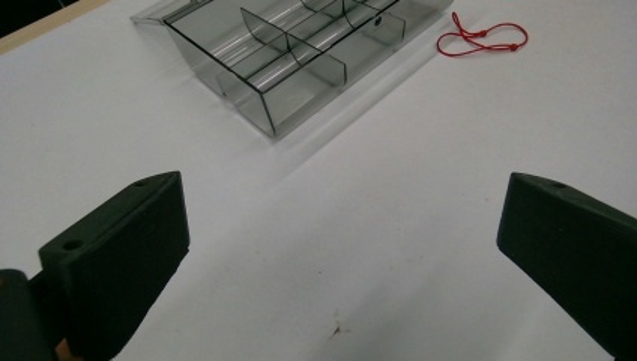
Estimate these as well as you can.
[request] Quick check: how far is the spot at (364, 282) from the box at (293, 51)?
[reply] 189mm
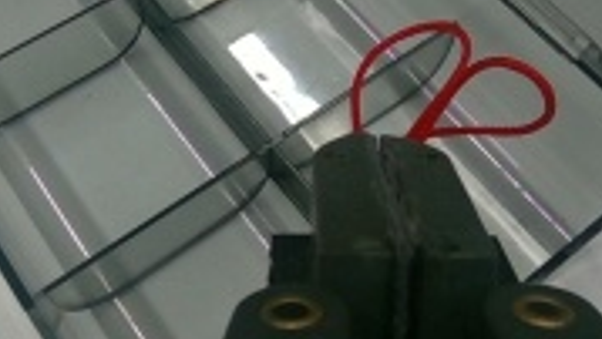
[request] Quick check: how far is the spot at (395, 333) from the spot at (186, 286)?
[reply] 108mm
